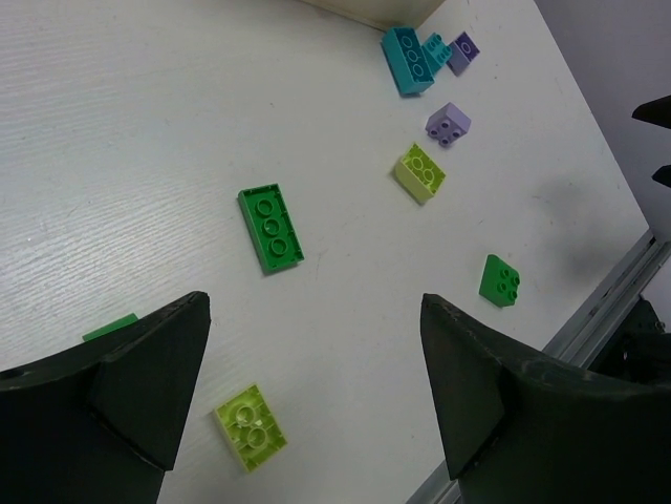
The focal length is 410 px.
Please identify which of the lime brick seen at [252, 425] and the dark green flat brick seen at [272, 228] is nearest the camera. lime brick
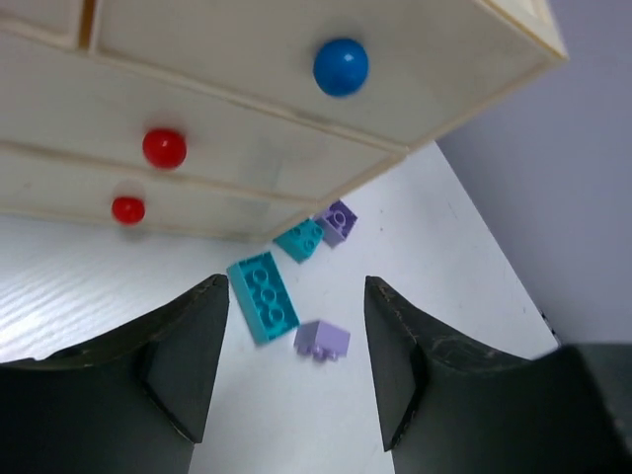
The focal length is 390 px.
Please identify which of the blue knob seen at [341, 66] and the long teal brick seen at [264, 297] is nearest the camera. blue knob
